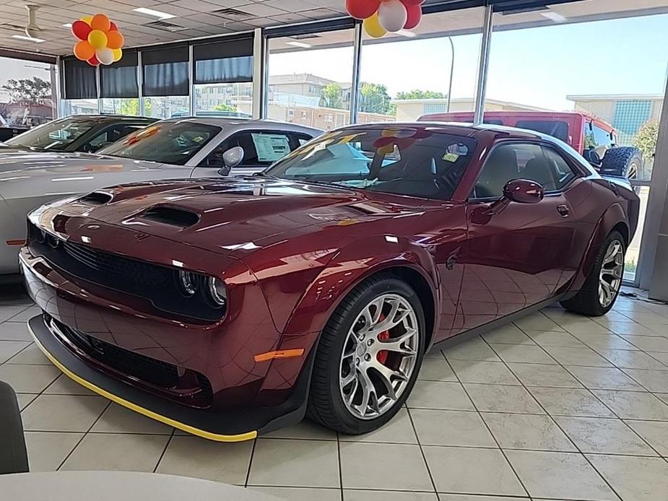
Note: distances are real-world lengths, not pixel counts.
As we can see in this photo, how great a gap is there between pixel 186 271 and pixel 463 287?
4.28 feet

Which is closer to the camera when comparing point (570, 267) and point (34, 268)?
point (34, 268)

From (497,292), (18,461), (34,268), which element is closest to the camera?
(18,461)

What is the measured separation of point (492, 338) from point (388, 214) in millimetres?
1563

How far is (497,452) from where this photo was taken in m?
2.25

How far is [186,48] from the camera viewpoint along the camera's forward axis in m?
10.7

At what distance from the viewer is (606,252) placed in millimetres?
3865

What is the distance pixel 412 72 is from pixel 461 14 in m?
0.96

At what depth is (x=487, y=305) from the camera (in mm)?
2840

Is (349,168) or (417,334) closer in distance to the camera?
(417,334)

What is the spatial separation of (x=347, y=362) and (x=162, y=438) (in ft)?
2.46

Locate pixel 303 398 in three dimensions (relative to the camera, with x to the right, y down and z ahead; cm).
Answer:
(-10, 51, 199)

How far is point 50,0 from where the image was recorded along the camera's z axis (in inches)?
308

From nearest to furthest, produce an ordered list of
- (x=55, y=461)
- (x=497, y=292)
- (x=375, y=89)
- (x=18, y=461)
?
1. (x=18, y=461)
2. (x=55, y=461)
3. (x=497, y=292)
4. (x=375, y=89)

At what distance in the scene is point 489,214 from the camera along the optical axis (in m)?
2.74

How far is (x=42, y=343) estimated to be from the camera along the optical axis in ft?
7.94

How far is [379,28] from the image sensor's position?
5.93 m

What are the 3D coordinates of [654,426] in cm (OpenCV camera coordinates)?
(141, 77, 255)

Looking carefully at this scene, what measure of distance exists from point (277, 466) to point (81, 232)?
3.68 feet

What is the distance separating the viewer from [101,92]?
12.9 meters

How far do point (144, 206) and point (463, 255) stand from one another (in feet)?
4.47

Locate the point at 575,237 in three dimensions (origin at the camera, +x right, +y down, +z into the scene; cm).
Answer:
(143, -8, 345)
